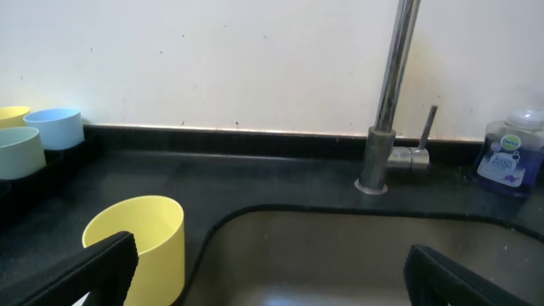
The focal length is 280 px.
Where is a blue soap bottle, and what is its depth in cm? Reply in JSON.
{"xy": [508, 160], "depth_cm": 40.5}
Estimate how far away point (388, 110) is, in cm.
37.9
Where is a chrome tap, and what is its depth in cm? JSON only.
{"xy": [391, 93], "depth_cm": 36.9}
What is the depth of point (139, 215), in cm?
26.6
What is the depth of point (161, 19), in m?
0.450
